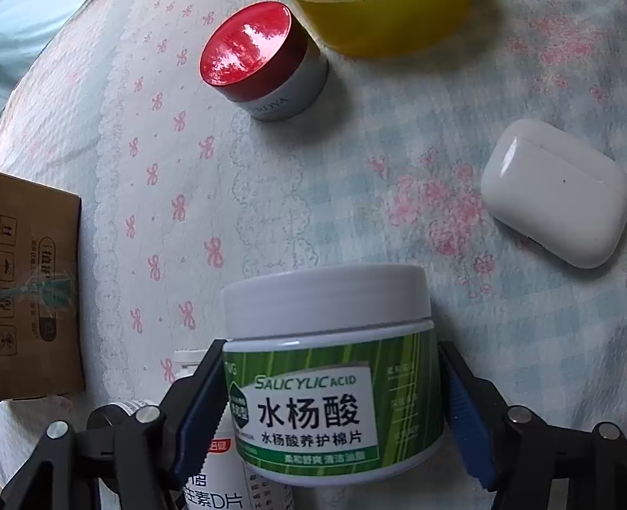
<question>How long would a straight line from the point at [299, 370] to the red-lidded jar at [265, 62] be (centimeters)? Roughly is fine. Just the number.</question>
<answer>11</answer>
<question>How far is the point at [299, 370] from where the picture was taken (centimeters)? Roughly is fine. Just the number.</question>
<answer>7</answer>
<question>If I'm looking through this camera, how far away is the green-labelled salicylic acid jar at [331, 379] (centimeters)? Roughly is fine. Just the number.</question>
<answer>7</answer>
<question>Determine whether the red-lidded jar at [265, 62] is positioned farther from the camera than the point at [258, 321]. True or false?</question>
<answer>true</answer>
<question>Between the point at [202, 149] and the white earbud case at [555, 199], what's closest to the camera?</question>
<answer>white earbud case at [555, 199]</answer>
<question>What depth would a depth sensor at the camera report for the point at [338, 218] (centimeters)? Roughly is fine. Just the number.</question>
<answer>13</answer>
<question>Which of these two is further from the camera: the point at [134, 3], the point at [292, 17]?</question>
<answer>point at [134, 3]</answer>
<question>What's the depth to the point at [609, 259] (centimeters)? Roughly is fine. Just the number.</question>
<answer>8</answer>
